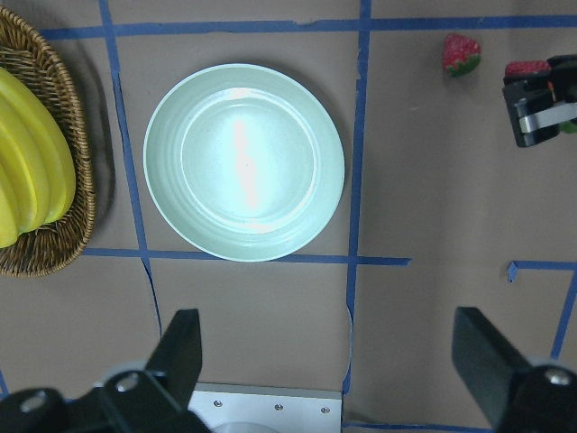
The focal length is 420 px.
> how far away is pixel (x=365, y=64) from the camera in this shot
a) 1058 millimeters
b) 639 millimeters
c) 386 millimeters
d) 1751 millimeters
c)
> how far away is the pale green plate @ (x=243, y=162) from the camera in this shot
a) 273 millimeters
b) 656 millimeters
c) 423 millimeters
c)
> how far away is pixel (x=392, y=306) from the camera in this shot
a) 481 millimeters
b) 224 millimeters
a)
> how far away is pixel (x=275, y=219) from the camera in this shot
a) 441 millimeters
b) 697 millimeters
a)
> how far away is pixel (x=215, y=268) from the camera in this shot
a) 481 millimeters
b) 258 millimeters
a)
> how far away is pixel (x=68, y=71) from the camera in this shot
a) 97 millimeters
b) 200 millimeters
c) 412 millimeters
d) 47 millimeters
c)
